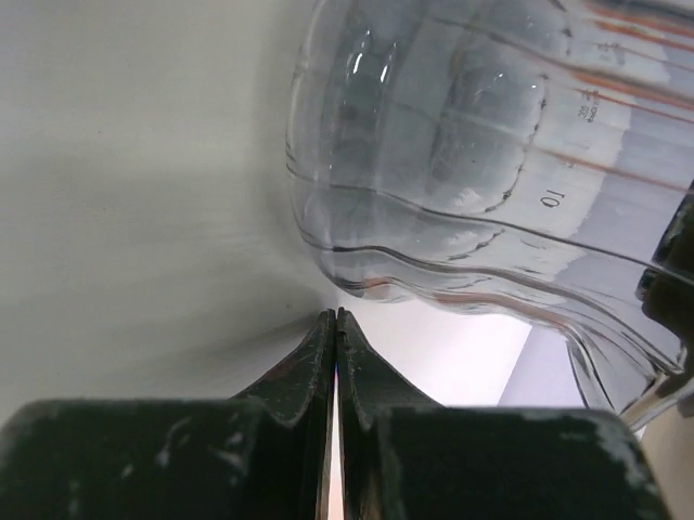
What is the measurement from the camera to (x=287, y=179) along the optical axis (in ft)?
0.356

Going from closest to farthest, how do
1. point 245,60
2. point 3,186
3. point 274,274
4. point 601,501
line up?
1. point 601,501
2. point 3,186
3. point 245,60
4. point 274,274

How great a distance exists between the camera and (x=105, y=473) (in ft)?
0.098

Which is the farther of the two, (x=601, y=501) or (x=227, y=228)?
(x=227, y=228)

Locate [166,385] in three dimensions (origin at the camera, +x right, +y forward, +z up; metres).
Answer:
(-0.045, 0.106, -0.030)

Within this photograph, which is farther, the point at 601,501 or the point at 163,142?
the point at 163,142

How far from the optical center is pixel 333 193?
126 mm

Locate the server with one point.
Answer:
(477, 163)

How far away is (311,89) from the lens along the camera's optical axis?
0.107m

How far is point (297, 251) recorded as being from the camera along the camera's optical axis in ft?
0.402

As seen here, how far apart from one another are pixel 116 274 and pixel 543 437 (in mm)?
81

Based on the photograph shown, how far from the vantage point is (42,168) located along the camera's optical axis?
2.66 inches

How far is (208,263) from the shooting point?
10.0 cm

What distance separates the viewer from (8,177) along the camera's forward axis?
6.5cm

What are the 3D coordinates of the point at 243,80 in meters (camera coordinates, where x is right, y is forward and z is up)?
(-0.021, 0.088, 0.038)

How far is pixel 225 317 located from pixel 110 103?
2.30 inches

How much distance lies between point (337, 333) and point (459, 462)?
93mm
